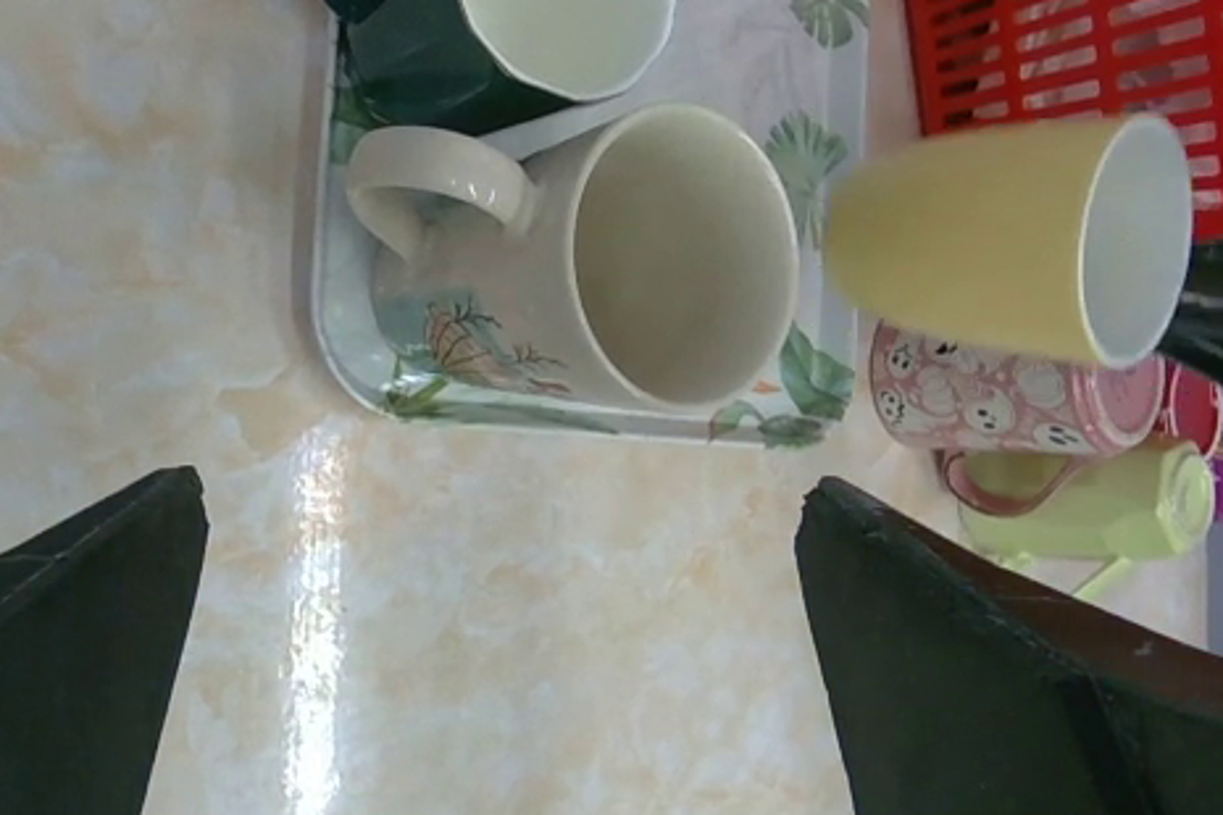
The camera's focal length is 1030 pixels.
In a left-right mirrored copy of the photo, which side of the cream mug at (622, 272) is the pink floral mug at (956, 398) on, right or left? left
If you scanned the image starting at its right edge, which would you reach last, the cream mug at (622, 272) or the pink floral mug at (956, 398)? the cream mug
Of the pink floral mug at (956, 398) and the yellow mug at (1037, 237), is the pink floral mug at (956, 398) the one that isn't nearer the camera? yes
